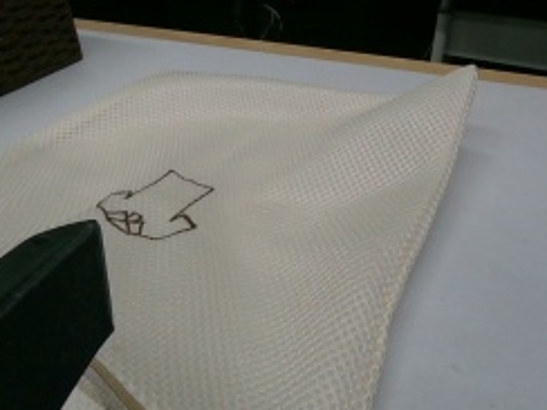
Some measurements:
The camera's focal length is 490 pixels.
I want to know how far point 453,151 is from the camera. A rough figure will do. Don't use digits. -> Twenty-eight centimetres.
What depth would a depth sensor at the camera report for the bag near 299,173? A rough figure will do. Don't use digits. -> Thirty-one centimetres.
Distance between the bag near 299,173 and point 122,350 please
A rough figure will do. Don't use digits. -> Fifteen centimetres.
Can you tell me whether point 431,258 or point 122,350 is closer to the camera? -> Point 122,350.
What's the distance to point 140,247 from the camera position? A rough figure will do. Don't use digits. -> Twenty-six centimetres.
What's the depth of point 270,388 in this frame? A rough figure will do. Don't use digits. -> Nineteen centimetres.
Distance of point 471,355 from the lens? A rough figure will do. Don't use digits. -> Twenty-one centimetres.
